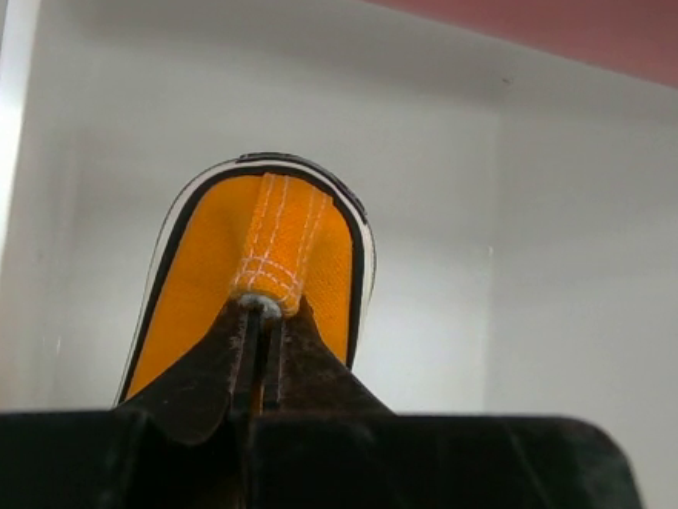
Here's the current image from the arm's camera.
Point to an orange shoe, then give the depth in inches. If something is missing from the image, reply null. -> x=257, y=260, 5.0 in
